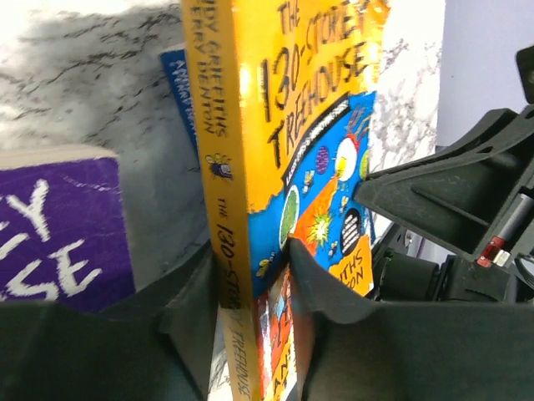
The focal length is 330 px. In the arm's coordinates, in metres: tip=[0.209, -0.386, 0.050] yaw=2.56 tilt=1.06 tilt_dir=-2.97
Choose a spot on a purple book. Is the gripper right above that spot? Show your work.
Purple book: pixel (65, 255)
Going straight down, the gripper lands at: (200, 230)
Offset right in the image ≈ -0.073 m
Offset up in the image ≈ 0.016 m (measured in the arm's xy plane; from this camera angle, the point appears below the landing spot)
Image right, in the arm's axes = (cos(yaw), sin(yaw)) = (cos(2.56), sin(2.56)) = (-0.836, 0.549)
Image up, in the arm's axes = (-sin(yaw), cos(yaw)) = (-0.549, -0.836)
Move = offset right * image right + offset up * image up = -0.073 * (-0.836, 0.549) + 0.016 * (-0.549, -0.836) = (0.052, -0.053) m
Goal = tip + move = (0.209, -0.386) + (0.052, -0.053) = (0.261, -0.439) m
Distance to move = sqrt(0.052^2 + (-0.053)^2) = 0.074 m
Lined up (within 0.02 m)? 0.074 >= 0.02, so no
